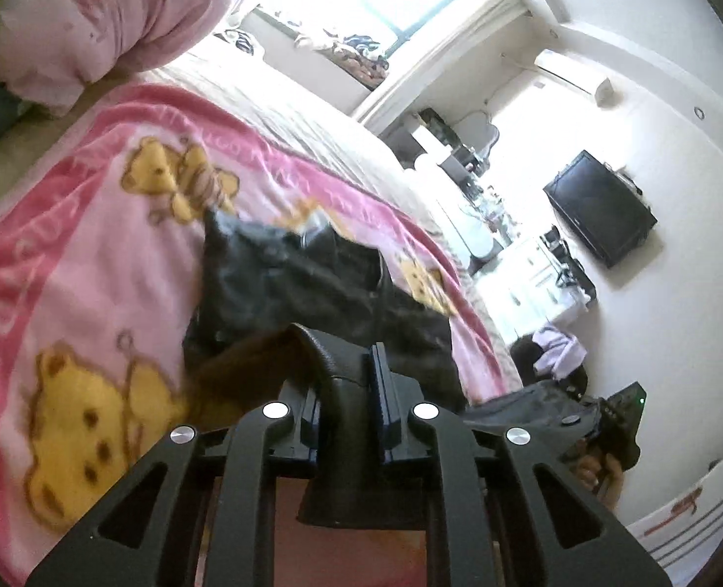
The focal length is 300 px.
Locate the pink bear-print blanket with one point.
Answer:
(79,263)

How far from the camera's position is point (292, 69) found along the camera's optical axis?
207.7 cm

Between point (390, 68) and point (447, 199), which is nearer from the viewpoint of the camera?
point (447, 199)

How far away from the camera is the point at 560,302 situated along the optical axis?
1.370m

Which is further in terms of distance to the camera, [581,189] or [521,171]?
[521,171]

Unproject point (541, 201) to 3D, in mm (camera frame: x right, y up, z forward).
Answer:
(1320, 655, 1855)

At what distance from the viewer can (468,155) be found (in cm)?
233.3

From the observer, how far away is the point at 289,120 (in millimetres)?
843

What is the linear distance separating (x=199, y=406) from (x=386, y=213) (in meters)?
0.723

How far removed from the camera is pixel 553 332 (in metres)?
1.352

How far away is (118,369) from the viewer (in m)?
0.186

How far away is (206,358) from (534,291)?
66.08 inches

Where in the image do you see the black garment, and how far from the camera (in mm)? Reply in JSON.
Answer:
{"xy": [310, 282], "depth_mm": 370}

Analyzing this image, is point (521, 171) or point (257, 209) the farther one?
point (521, 171)

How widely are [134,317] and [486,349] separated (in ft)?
2.469

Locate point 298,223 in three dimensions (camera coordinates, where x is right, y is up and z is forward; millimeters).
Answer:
(-110, 123, 512)

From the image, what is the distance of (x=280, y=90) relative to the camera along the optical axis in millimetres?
1021

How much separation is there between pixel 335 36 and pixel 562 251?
2.584 m

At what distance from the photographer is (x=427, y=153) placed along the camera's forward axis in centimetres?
232.8
